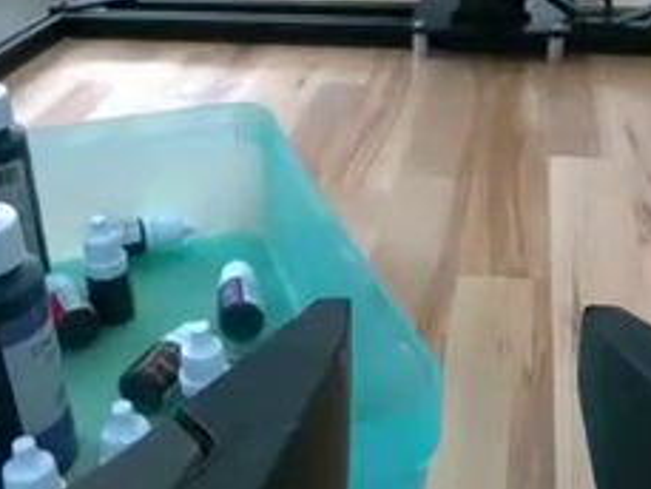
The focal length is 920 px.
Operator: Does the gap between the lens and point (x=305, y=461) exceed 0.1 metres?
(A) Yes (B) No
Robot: B
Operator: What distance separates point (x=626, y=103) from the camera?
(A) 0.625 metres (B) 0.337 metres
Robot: A
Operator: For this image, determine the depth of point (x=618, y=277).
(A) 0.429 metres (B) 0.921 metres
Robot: A
